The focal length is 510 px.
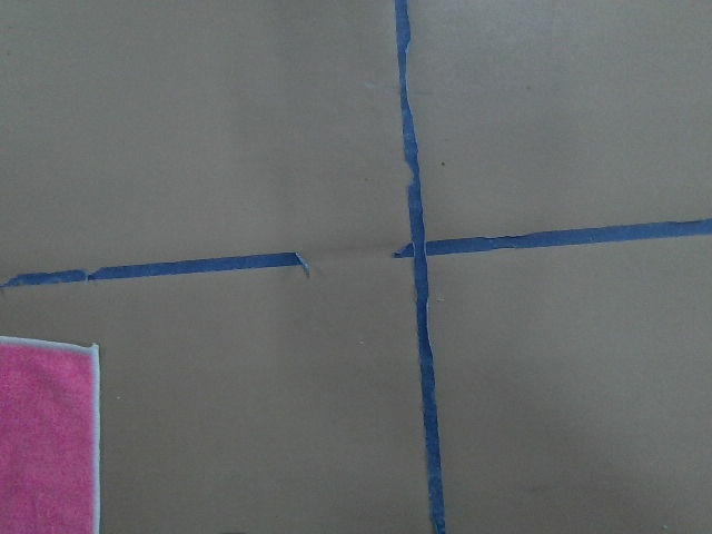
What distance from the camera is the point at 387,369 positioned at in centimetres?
37.4

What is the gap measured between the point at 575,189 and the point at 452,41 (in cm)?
13.2

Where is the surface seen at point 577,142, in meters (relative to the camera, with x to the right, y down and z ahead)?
(0.147, -0.081, 0.342)

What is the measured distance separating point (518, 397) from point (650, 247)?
132 millimetres

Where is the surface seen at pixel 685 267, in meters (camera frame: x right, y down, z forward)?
(0.213, 0.001, 0.333)

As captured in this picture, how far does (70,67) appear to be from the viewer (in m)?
0.41

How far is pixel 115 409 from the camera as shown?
0.42 meters

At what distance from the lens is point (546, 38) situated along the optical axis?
0.34 m

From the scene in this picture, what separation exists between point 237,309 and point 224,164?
112 mm

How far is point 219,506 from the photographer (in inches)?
15.98

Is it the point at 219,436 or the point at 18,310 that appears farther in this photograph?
the point at 18,310

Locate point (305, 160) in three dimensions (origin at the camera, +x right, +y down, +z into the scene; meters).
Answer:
(-0.038, -0.077, 0.379)

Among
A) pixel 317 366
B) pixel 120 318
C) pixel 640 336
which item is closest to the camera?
pixel 640 336

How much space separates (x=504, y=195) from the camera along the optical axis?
35.3 centimetres

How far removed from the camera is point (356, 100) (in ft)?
1.21

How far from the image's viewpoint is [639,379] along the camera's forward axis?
342mm

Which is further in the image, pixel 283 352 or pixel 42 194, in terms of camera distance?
pixel 42 194

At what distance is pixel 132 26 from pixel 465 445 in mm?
406

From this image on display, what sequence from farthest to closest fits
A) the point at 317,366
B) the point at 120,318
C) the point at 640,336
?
the point at 120,318
the point at 317,366
the point at 640,336

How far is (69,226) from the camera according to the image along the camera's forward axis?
421 millimetres

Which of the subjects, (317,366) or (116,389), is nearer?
(317,366)

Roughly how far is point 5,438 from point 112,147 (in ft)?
0.89

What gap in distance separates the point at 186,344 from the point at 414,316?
181mm
